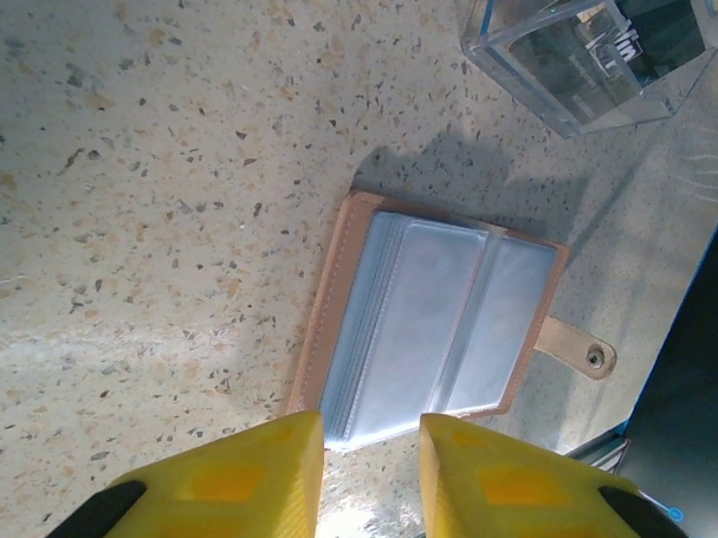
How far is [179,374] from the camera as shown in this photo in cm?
13.7

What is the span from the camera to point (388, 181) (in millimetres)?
166

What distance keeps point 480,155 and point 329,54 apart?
89mm

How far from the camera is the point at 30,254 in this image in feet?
0.333

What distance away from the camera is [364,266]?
6.33 inches

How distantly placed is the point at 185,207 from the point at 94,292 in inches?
1.20

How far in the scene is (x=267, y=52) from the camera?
4.75 inches

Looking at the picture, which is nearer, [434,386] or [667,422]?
[434,386]

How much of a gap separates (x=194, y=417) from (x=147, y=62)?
10.3cm

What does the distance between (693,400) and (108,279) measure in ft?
2.486

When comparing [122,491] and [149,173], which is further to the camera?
[149,173]

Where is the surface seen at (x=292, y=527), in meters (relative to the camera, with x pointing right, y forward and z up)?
(-0.009, 0.064, -0.036)

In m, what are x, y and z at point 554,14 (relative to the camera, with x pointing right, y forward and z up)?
(0.066, 0.154, 0.087)

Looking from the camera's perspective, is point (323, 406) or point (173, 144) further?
point (323, 406)

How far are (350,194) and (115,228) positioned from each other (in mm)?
70

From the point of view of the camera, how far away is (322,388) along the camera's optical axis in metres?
0.169

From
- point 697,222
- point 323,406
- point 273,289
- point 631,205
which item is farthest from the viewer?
point 697,222

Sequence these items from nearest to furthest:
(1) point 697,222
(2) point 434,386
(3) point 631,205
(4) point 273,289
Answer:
(4) point 273,289 < (2) point 434,386 < (3) point 631,205 < (1) point 697,222

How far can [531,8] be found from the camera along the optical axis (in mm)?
162

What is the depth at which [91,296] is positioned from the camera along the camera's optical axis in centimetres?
11.3

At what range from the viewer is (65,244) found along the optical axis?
0.105 m

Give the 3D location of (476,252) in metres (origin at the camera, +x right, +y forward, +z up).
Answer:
(0.050, 0.194, 0.007)

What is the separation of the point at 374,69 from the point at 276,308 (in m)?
0.083
